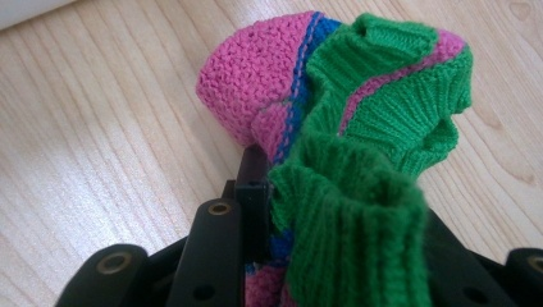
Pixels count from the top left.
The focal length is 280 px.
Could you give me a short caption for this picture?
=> A gripper holds colourful knitted fabric in green, pink and blue above a pale wooden surface.
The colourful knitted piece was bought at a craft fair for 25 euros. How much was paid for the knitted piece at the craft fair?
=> It cost 25 euros.
What is the Euclidean distance between the point located at (357, 101) and the point at (218, 239)? Answer in a sentence.
=> I'd say 59 mm.
The point located at (357, 101) is how far from the camera? Tell me briefly.
=> Approximately 89 mm.
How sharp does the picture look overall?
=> It is a little soft and grainy, though the knitted texture is still easy to see.
Which one is more distant from the lens: the point at (315, 41) or the point at (190, 17)? Answer in a sentence.
=> The point at (190, 17) is the more distant one.
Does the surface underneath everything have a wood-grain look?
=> Yes, it does.
